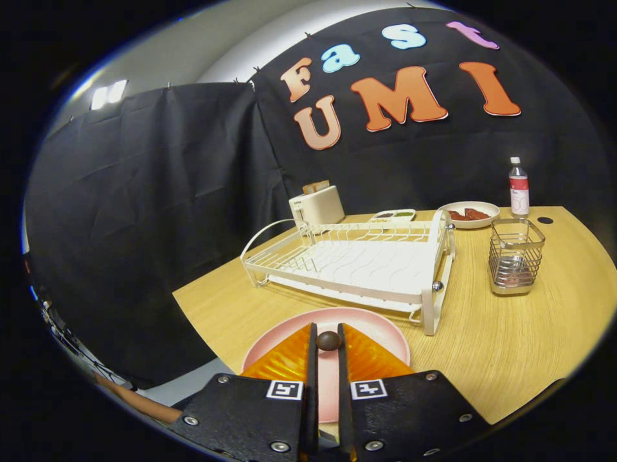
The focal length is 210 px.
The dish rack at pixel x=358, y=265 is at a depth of 16.6 inches.
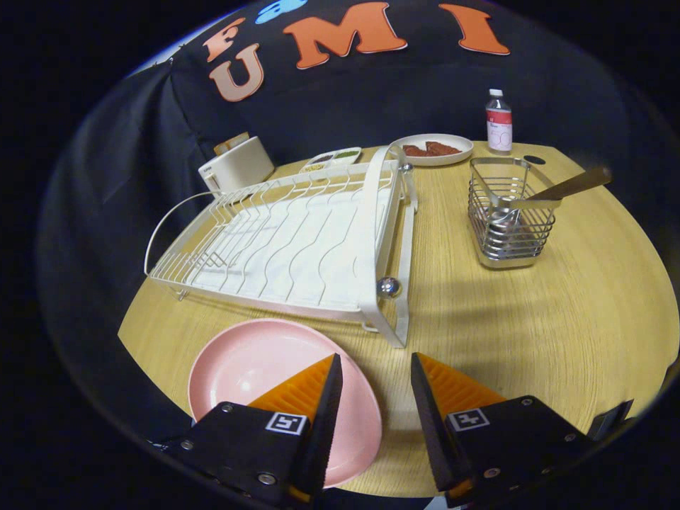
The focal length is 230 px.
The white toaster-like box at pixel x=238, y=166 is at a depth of 20.6 inches.
